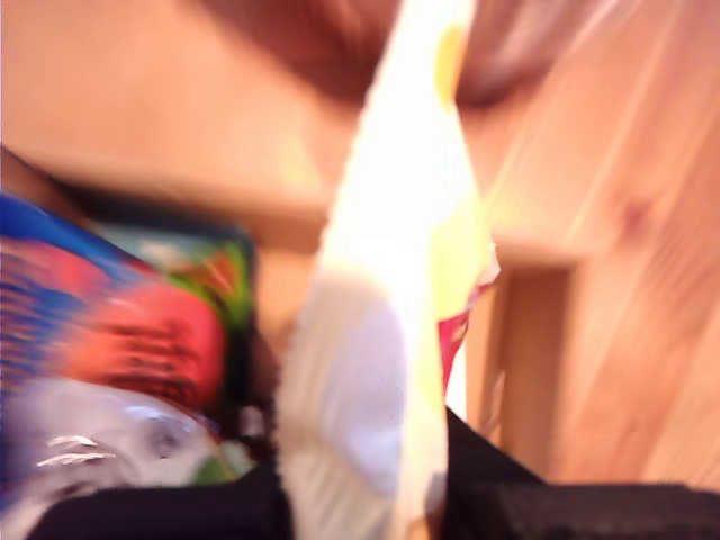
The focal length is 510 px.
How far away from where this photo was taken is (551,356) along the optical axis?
211 millimetres

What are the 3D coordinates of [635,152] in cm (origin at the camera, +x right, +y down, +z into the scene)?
(13.7, -6.3, 26.2)

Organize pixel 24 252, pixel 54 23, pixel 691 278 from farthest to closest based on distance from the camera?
pixel 691 278 → pixel 54 23 → pixel 24 252

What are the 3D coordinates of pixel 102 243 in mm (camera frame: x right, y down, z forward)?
(-89, -11, 173)

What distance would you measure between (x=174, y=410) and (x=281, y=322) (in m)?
0.065

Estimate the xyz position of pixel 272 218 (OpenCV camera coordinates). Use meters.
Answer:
(-0.043, -0.026, 0.232)

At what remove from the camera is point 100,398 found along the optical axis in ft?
0.550

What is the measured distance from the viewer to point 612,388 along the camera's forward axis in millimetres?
260

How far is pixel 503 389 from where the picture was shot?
250 millimetres

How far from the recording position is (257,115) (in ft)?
0.755

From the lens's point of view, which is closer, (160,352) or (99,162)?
(160,352)

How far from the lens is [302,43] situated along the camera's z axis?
0.764ft

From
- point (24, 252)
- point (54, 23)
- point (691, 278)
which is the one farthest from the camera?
point (691, 278)

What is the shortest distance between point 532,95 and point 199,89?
0.158 metres

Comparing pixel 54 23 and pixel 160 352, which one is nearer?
pixel 160 352

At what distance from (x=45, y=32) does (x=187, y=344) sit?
14.8 cm

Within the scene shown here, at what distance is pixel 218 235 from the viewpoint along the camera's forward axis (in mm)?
226

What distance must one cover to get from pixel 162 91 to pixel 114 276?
0.316 feet

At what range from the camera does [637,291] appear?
0.861 ft

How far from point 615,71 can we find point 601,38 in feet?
0.059

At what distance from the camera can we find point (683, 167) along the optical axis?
0.267 metres

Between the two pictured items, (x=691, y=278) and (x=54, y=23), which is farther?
(x=691, y=278)

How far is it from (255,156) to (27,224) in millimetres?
98
